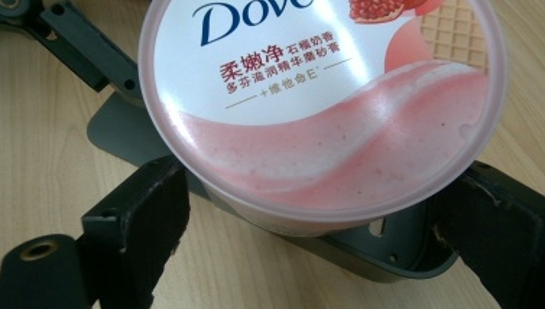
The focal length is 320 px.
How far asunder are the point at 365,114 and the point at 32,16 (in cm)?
9.5

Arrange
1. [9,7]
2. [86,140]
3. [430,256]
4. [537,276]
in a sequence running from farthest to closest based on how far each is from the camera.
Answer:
1. [86,140]
2. [430,256]
3. [9,7]
4. [537,276]

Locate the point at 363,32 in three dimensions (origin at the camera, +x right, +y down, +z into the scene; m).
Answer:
(0.020, -0.027, 0.069)

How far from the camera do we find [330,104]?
6.6cm

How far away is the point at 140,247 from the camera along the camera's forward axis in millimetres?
66

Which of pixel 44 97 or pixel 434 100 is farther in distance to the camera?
pixel 44 97

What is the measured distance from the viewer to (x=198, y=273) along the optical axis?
0.171 metres

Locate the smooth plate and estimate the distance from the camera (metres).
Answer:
(119,130), 0.203 metres

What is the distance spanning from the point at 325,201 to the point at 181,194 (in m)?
0.040

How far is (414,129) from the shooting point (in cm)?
6.4

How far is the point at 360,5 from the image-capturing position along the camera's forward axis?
0.233 feet

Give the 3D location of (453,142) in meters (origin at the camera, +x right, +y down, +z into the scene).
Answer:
(0.037, -0.003, 0.063)

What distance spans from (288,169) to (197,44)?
0.035m

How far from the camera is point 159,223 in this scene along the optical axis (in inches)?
2.85

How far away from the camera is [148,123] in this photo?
20.6cm

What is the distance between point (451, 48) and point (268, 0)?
0.137 ft

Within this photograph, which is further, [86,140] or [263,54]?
[86,140]

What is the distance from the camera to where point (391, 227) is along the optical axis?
7.01 inches
